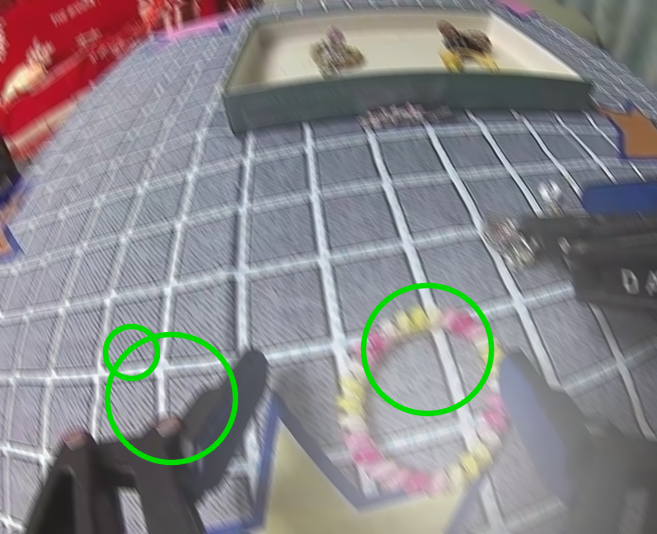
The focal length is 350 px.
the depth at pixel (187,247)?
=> 17.8 cm
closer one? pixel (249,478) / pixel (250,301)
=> pixel (249,478)
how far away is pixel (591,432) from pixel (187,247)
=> 18.7 cm
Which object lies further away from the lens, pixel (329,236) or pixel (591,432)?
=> pixel (329,236)
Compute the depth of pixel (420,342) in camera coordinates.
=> 13.5 cm
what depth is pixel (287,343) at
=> 14.2 cm
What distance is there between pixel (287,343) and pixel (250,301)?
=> 2.8 cm
